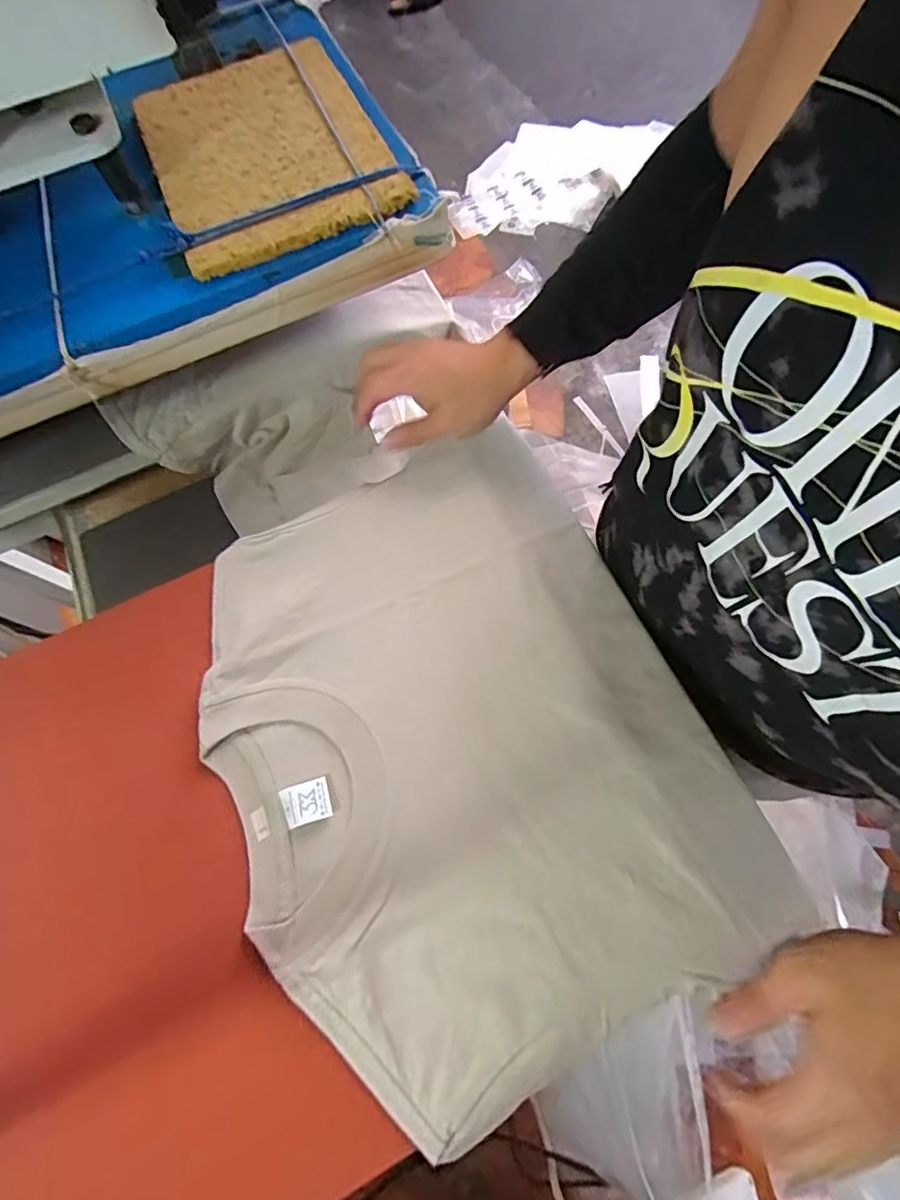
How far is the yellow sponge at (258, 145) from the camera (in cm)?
48.4
